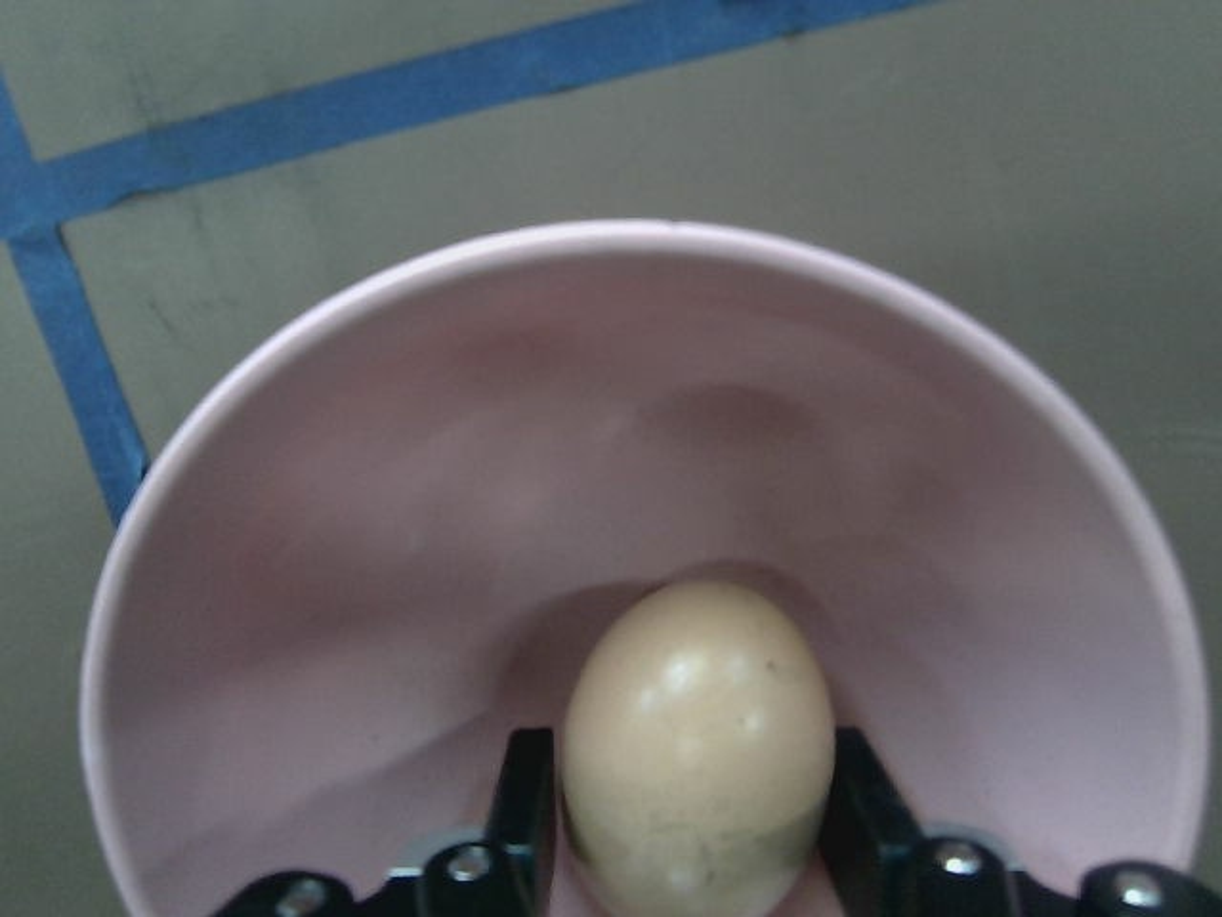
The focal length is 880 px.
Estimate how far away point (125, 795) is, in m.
0.11
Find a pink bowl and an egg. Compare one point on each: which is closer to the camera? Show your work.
Pink bowl: at (375, 558), depth: about 14.6 cm
Egg: at (697, 744), depth: about 12.0 cm
Compare the depths: 12.0 < 14.6
Answer: egg
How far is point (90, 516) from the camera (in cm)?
16.2
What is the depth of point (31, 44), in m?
0.14
